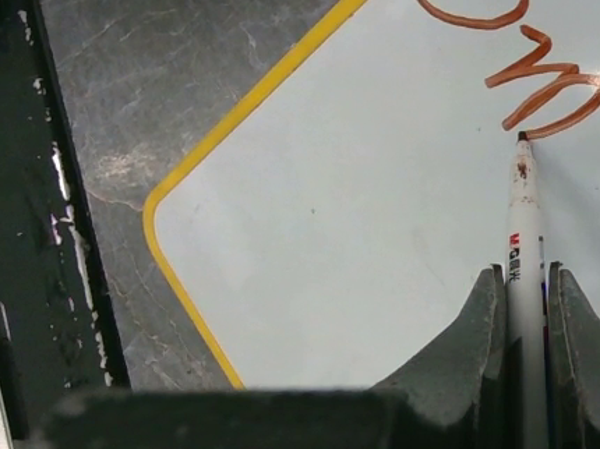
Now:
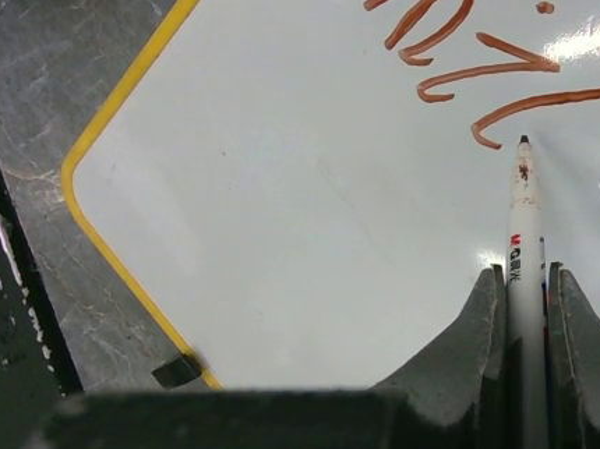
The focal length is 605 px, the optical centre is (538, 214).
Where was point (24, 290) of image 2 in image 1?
[93, 314]
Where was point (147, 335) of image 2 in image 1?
[207, 371]
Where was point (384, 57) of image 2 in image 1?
[497, 135]
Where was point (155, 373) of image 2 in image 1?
hidden
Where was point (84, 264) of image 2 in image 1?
[154, 293]
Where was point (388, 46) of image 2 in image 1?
[506, 127]
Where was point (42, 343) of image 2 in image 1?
[105, 370]
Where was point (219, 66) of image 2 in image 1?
[322, 123]
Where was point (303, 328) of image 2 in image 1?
hidden
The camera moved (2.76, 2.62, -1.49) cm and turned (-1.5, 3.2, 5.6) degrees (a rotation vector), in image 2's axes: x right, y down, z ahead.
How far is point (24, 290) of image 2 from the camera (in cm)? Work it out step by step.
Same point in image 1: (93, 314)
Lens distortion: too large to triangulate
Depth by eye ≈ 30.5 cm
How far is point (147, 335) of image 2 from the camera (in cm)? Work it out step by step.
Same point in image 1: (207, 371)
Lens distortion: small
With the camera's turn undone = (207, 371) rotated by (1.5, -3.2, -5.6) degrees = (181, 393)
Parallax in y = 393 − 335 = 58 px
Pixels from centre = 393 − 214 = 179 px
Depth = (focal length × move down − pixels from centre × move ahead) / parallax = (605 × 2.62 − 179 × (-1.49)) / 58 = (1585.1 − (-266.71)) / 58 = 1851.81 / 58 = 31.9 cm
